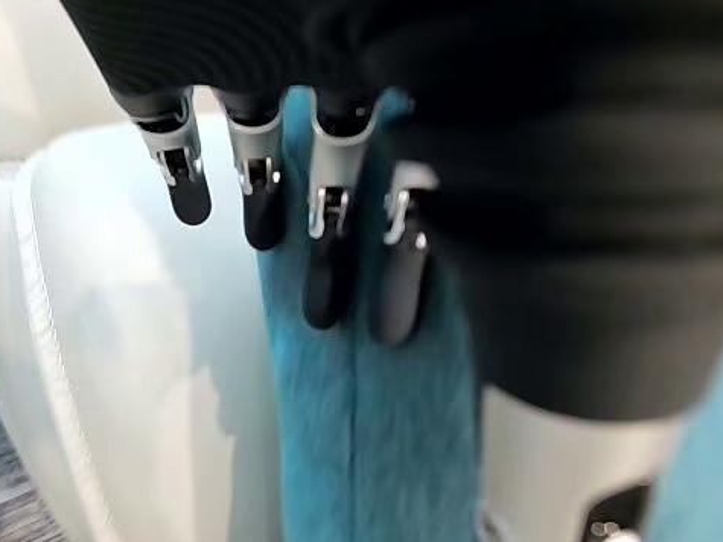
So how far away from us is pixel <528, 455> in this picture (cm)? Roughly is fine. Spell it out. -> seven centimetres
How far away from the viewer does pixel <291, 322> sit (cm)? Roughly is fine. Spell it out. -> fifteen centimetres
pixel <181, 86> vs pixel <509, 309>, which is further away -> pixel <181, 86>
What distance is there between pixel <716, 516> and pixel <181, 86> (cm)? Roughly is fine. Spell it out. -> thirteen centimetres
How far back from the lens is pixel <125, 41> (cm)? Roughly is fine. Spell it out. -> eight centimetres
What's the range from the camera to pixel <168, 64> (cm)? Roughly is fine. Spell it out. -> nine centimetres
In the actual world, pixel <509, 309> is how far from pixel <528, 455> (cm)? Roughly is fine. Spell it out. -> two centimetres
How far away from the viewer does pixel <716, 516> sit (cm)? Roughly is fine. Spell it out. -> nine centimetres
